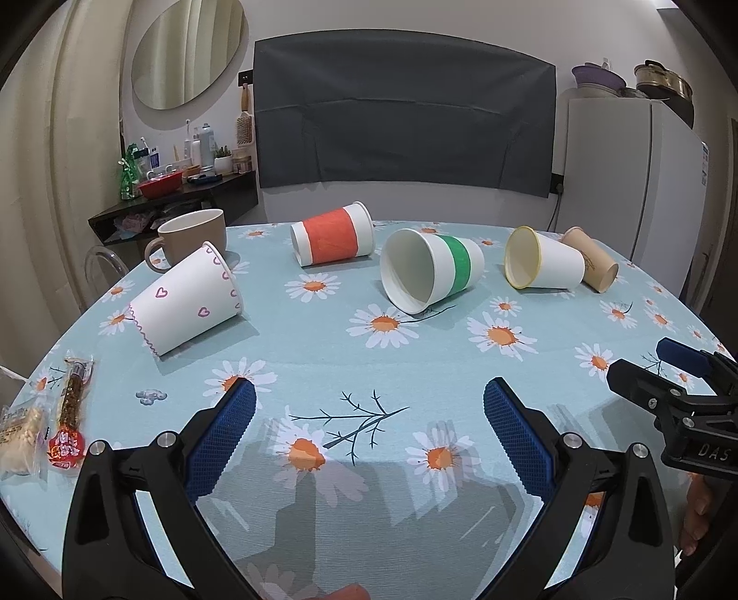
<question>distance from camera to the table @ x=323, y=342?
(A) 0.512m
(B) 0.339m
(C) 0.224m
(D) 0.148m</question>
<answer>C</answer>
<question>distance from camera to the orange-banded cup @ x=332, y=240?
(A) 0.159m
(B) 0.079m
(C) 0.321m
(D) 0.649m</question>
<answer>C</answer>
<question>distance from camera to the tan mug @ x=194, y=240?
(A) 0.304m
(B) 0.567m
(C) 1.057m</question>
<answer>A</answer>
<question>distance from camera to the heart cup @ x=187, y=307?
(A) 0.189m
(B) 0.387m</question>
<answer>A</answer>
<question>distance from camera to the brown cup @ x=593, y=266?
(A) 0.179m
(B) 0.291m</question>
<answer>B</answer>
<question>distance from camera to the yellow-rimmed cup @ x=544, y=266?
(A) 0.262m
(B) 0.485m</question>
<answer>A</answer>
